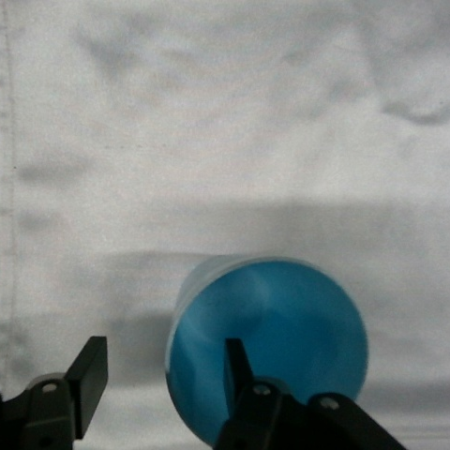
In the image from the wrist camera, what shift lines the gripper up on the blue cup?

right 6.5 centimetres, up 1.4 centimetres

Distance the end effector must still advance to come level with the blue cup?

1.7 centimetres

